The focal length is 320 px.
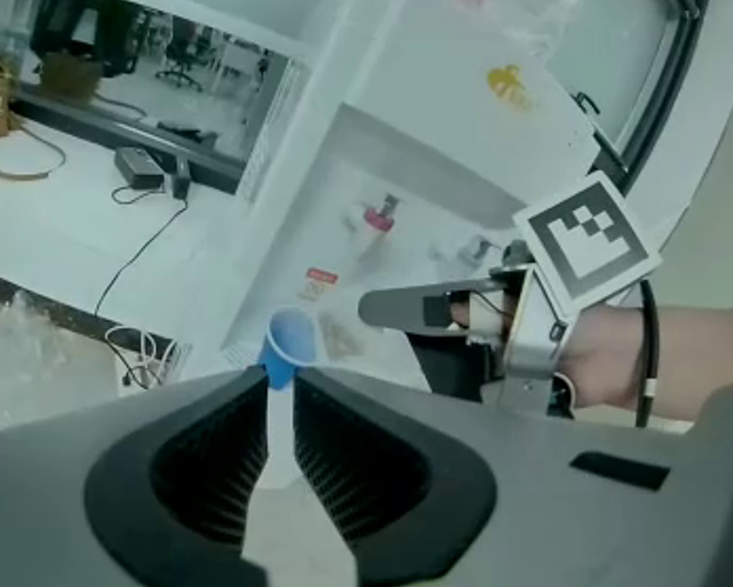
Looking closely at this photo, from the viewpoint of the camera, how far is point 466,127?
23.3cm

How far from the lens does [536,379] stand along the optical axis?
7.22 inches

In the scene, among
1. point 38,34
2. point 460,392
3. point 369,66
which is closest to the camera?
point 369,66

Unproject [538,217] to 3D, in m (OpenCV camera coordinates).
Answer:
(0.098, -0.039, 0.175)

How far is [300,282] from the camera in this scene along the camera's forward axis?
1.089ft

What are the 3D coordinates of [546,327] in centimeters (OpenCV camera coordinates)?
(9.4, 2.0, 16.8)

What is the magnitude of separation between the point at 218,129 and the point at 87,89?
0.444 m

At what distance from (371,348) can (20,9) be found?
1.274 m

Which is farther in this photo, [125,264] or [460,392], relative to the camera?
[125,264]

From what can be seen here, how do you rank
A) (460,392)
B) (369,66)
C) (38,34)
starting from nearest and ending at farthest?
(369,66)
(460,392)
(38,34)

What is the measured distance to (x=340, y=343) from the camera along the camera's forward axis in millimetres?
405

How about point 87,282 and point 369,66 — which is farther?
point 87,282

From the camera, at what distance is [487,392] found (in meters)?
0.206

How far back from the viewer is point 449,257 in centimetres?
33.0

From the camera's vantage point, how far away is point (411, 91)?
204 millimetres

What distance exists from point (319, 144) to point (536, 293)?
170 mm

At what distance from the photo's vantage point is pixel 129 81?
60.2 cm

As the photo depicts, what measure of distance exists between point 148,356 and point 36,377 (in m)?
0.271

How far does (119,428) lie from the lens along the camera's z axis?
6.5cm

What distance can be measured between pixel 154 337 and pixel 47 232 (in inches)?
13.85

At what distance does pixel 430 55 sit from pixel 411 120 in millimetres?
50

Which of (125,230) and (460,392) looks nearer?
(460,392)

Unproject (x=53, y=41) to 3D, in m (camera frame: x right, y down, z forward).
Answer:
(-0.859, -0.697, 0.427)
